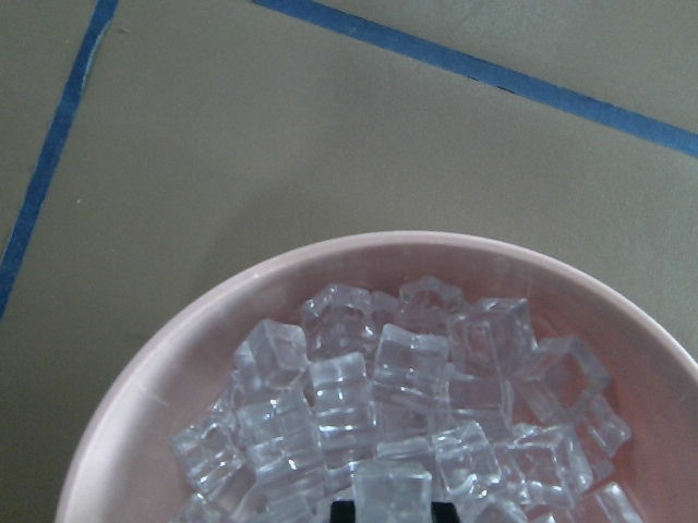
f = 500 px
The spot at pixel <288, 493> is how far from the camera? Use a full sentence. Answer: Seen from the camera, the spot at pixel <288, 493> lies at a depth of 17.9 cm.
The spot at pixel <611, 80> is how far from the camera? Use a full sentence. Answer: Seen from the camera, the spot at pixel <611, 80> lies at a depth of 23.4 cm.
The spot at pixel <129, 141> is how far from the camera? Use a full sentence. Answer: Seen from the camera, the spot at pixel <129, 141> lies at a depth of 23.9 cm.
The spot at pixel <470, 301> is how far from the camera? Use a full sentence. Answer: Seen from the camera, the spot at pixel <470, 301> lies at a depth of 18.1 cm.
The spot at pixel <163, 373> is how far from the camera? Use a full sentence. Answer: Seen from the camera, the spot at pixel <163, 373> lies at a depth of 15.4 cm.
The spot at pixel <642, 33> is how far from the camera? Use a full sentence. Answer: Seen from the camera, the spot at pixel <642, 33> lies at a depth of 23.4 cm.
